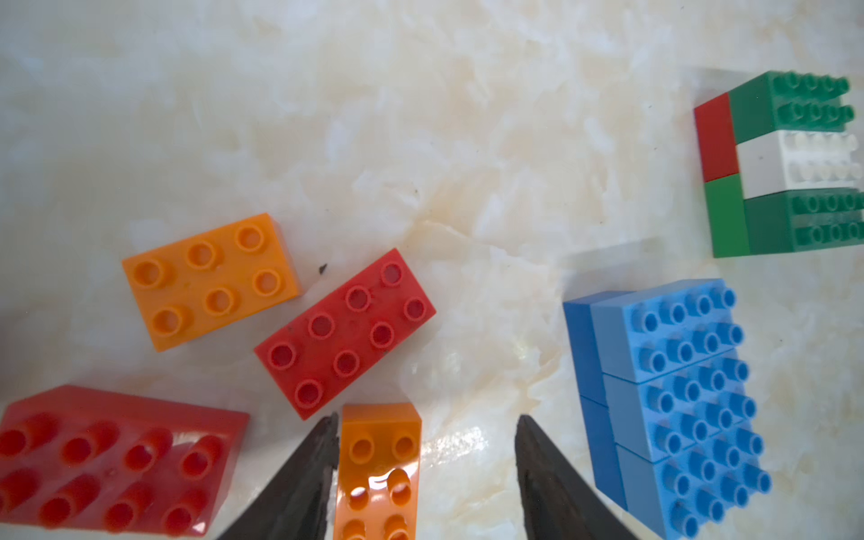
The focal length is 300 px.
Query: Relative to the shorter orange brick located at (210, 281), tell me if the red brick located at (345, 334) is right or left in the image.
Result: right
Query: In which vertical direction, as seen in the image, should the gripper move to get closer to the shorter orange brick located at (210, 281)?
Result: up
